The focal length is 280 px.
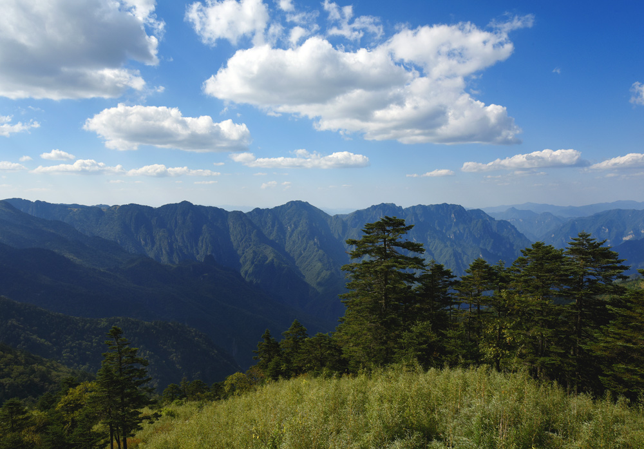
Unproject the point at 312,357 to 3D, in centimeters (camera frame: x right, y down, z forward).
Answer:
(-120, 1591, 3391)

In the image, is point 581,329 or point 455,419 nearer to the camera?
point 455,419

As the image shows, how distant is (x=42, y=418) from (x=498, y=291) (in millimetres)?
58307

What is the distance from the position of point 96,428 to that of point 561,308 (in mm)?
49329

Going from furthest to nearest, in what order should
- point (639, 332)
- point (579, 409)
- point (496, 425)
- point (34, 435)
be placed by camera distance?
point (34, 435), point (639, 332), point (579, 409), point (496, 425)

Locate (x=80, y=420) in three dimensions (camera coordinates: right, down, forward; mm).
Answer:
(-24086, 19500, 28156)

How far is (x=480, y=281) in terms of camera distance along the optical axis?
2727cm

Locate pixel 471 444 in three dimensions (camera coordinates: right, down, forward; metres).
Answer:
(3.39, 4.99, 6.40)

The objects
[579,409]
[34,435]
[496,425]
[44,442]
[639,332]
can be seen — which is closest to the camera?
[496,425]

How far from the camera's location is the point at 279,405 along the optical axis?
11.0 metres

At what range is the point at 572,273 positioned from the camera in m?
24.3

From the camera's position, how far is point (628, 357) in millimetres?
20109

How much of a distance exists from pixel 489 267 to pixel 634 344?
1336cm

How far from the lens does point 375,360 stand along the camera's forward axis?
2383cm

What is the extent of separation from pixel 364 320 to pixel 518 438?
19.6 meters

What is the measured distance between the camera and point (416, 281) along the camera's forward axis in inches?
1081

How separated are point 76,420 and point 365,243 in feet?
126

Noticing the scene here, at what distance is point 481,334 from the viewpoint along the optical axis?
2553 cm

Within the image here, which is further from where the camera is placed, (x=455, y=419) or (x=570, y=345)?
(x=570, y=345)

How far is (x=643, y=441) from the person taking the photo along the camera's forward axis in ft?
22.1

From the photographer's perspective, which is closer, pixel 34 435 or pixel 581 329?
pixel 581 329

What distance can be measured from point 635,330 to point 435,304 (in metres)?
14.0

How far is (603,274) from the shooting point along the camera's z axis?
23391mm
